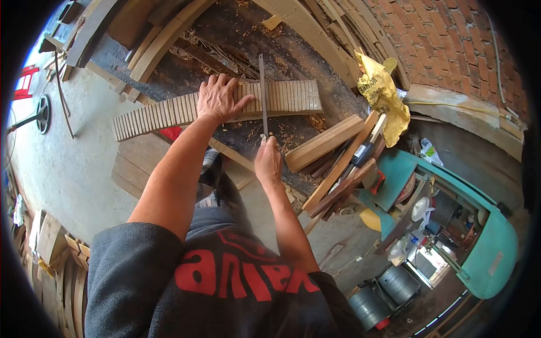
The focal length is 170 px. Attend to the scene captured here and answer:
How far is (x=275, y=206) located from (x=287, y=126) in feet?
0.774

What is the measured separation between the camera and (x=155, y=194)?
15.7cm

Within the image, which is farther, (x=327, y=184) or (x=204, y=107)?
(x=327, y=184)

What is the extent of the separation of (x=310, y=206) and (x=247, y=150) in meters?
0.318

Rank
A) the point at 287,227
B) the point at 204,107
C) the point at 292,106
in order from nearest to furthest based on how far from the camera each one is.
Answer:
the point at 204,107, the point at 287,227, the point at 292,106

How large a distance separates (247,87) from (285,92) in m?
0.099

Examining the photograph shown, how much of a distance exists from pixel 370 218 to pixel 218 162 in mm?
2294

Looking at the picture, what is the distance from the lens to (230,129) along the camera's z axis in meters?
0.458

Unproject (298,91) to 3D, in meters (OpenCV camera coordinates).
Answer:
(0.076, -0.210, 0.428)

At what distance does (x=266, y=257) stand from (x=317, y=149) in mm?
349

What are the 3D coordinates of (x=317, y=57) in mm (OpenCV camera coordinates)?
(142, -342, 436)

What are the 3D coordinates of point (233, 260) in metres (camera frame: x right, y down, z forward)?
(-0.046, 0.111, 0.187)

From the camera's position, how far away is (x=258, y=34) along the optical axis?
14.44 inches

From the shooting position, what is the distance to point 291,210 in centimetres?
41.5

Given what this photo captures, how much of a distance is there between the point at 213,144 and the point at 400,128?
1370 millimetres

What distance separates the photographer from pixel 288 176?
0.573 meters

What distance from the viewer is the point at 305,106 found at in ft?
1.478

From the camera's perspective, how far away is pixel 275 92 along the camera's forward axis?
1.361 ft

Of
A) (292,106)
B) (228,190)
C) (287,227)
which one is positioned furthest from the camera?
(228,190)

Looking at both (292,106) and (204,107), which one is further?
(292,106)

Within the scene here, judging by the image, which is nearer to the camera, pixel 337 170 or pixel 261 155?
pixel 261 155

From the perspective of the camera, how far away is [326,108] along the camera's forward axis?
1.679ft

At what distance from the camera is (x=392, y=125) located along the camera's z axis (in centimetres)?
110.0
